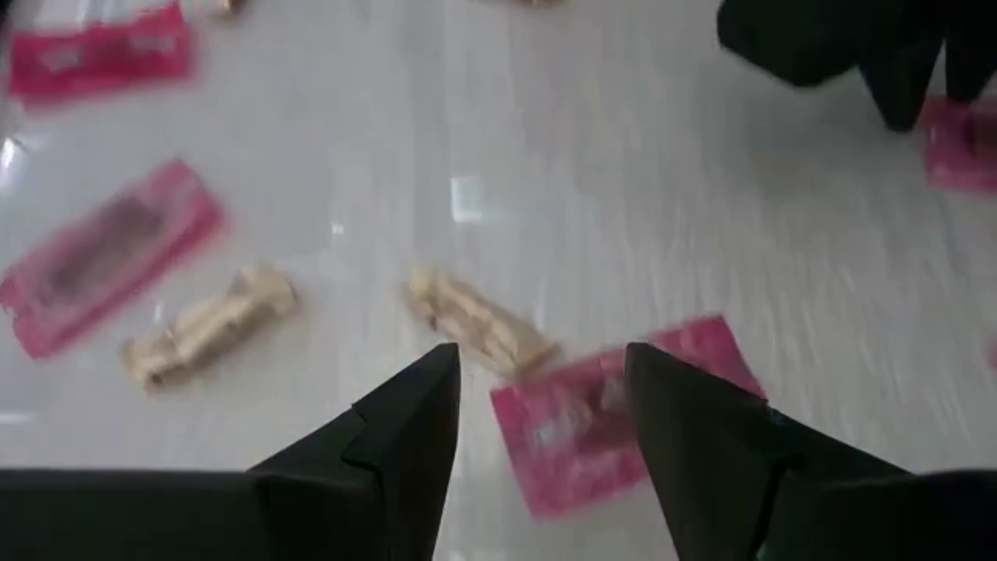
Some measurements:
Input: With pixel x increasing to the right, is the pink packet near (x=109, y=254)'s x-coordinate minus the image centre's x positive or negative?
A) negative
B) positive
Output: A)
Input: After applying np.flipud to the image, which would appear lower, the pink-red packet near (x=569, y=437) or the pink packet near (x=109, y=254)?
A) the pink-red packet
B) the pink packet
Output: B)
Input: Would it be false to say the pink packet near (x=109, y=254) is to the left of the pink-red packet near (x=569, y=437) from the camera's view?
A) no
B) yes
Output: A)
